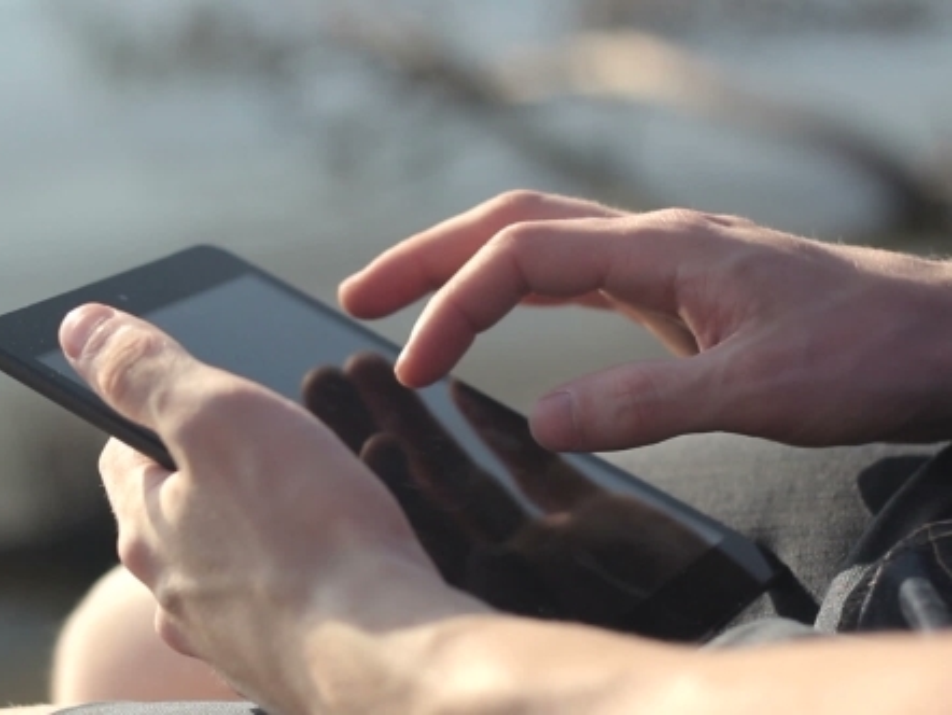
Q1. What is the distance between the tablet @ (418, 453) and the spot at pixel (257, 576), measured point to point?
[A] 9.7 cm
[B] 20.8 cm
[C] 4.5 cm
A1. A

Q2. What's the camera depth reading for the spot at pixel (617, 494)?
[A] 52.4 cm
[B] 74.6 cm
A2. A

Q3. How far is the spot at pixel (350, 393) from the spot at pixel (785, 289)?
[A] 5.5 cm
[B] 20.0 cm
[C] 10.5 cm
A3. C

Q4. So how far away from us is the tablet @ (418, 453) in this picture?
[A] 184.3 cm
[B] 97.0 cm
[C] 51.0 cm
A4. C

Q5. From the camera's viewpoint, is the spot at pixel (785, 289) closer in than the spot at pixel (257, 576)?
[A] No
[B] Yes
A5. A

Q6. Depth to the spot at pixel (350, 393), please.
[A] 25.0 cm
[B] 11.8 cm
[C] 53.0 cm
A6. C

